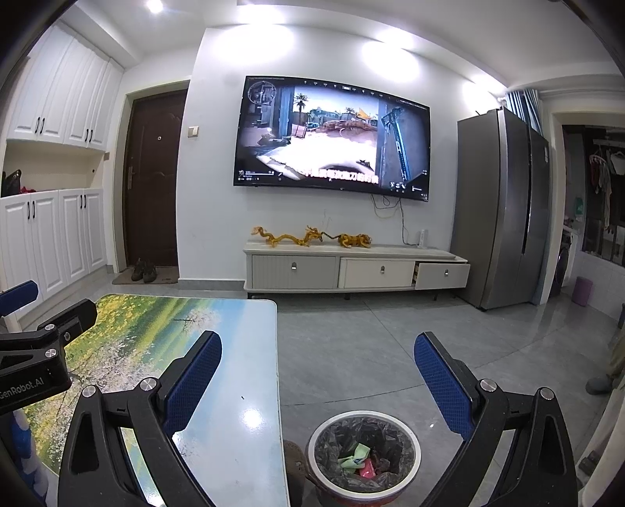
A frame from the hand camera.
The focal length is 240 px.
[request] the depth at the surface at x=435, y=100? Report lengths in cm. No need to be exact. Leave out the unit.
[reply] 167
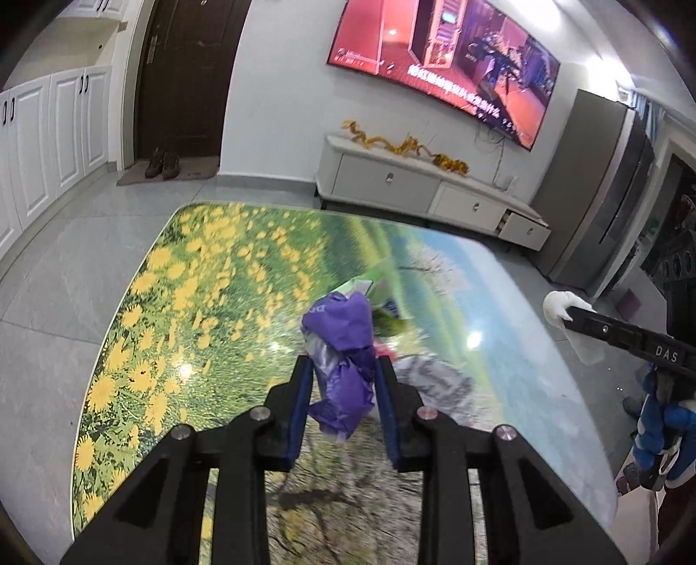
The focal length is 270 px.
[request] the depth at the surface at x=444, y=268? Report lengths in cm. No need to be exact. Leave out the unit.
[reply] 39
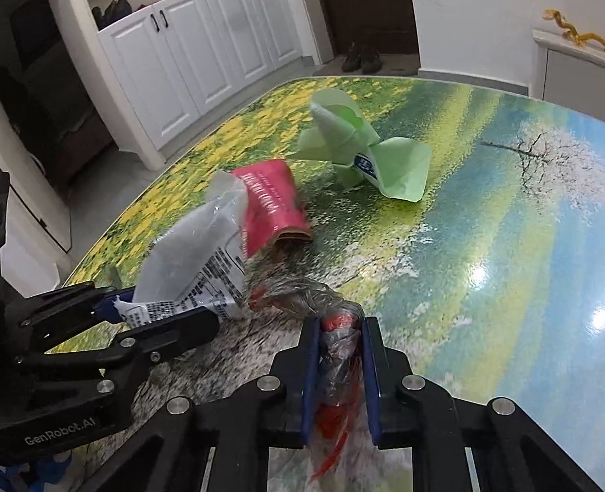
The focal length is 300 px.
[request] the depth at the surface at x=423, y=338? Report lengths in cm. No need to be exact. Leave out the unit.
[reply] 12
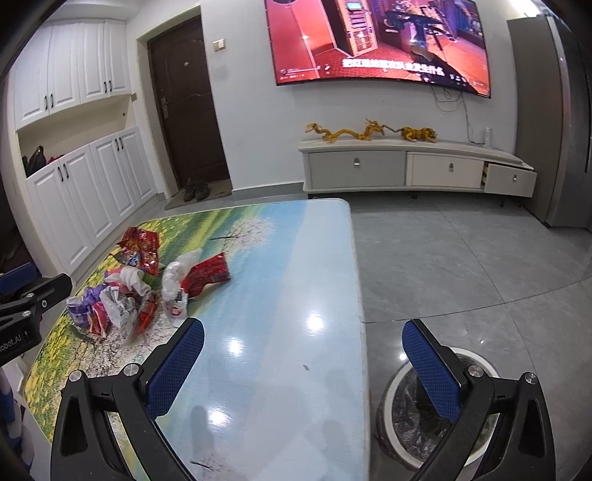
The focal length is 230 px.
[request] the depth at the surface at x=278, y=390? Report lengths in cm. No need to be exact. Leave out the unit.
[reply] 18
